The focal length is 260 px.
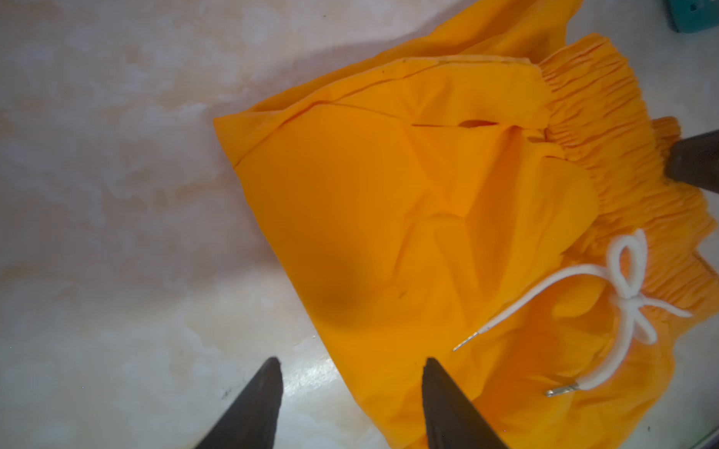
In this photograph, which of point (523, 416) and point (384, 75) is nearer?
point (384, 75)

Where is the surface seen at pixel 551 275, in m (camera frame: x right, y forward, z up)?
(0.121, 0.167, -0.030)

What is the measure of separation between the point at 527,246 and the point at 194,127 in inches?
8.17

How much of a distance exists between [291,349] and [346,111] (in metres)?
0.142

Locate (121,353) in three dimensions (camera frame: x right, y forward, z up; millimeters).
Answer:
(-138, 144, -69)

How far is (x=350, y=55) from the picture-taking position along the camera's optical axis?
0.178 m

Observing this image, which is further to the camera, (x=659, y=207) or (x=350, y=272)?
(x=659, y=207)

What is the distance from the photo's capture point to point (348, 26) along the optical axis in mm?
178

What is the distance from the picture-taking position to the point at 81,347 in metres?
0.140

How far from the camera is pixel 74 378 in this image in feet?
0.455

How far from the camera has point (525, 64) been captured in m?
0.152

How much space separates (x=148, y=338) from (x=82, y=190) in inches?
3.41

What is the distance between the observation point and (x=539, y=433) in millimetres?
160

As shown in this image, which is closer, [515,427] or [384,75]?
[384,75]

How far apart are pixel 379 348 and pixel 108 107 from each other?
7.82 inches

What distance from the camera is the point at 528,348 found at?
17.3 cm

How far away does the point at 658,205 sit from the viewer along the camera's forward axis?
0.160 m

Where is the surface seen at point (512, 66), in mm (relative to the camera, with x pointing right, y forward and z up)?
(86, 150, 84)

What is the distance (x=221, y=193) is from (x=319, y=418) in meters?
0.154

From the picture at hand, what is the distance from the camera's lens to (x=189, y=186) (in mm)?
153

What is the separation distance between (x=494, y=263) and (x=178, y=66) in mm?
216
